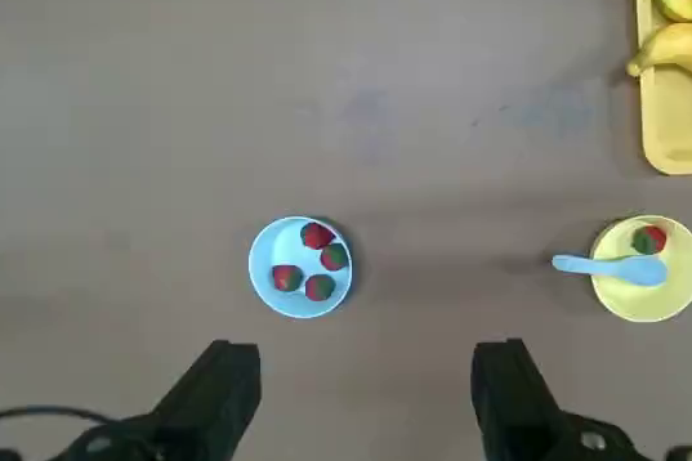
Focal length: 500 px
To grasp the blue bowl located at (276, 246), what opening width is needed, in centimeters? Just the number. 11.6
How far from the camera would you say the yellow bowl located at (643, 304) is, in centimeters? Just the number. 55.9
